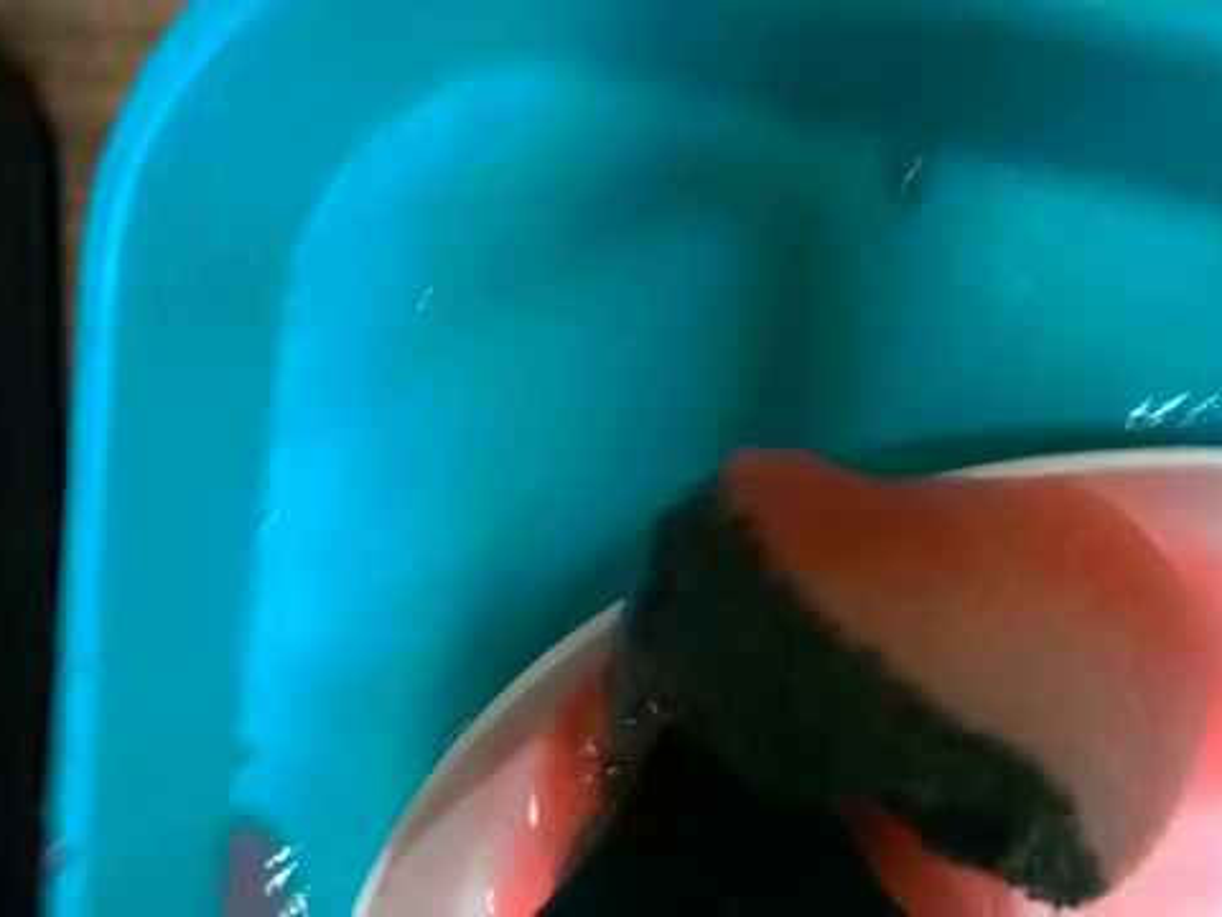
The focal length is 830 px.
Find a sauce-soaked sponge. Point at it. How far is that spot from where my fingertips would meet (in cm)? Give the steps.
Where the fingertips would meet: at (714, 754), depth ~ 9.5 cm
Sauce-soaked sponge: at (917, 640), depth ~ 8.4 cm
Forward = object depth - fingertip depth = 8.4 - 9.5 = -1.1 cm
Right of the fingertips ~ 2.1 cm
Down from the fingertips ~ -1.5 cm
Total distance = sqrt(forward**2 + right**2 + down**2) = sqrt((-1.1)**2 + 2.1**2 + (-1.5)**2) = 2.8 cm
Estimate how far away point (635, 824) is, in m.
0.066
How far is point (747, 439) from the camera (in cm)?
9.3
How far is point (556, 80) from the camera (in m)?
0.088
